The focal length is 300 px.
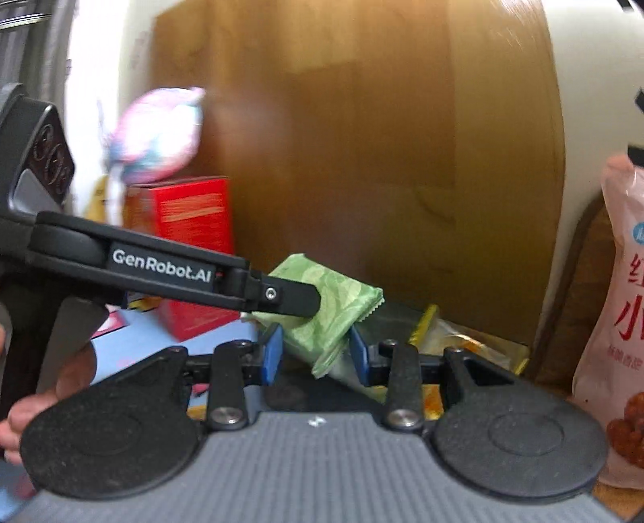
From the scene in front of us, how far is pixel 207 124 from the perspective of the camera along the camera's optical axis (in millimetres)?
401

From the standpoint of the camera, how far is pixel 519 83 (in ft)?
0.51

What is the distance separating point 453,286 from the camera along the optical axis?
0.26 m

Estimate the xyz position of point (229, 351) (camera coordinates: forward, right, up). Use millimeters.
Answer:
(90, -27, -30)

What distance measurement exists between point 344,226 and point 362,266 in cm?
4.6

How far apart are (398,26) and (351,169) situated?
0.15m

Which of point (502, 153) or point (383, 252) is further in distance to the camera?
point (383, 252)

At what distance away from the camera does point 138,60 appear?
1.587ft

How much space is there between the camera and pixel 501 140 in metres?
0.18

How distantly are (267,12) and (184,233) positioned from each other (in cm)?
29.6

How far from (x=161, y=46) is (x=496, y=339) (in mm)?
684

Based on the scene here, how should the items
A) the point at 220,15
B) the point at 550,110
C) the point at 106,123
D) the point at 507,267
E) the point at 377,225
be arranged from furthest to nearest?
the point at 106,123, the point at 220,15, the point at 377,225, the point at 507,267, the point at 550,110

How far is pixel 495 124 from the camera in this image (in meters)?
0.18

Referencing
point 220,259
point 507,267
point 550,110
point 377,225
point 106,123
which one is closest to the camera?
point 220,259

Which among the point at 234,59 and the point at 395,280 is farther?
the point at 234,59

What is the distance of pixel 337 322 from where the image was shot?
144mm

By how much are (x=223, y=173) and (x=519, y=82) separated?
0.38 metres

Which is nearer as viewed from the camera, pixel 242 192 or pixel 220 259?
pixel 220 259

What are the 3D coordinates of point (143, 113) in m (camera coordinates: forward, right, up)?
(0.317, -0.226, 0.191)

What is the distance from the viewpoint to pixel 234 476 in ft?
0.13

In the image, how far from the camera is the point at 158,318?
1.284ft

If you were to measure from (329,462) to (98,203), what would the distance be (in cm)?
54.8

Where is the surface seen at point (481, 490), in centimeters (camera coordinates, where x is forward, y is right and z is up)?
(3.3, 2.8, -3.9)
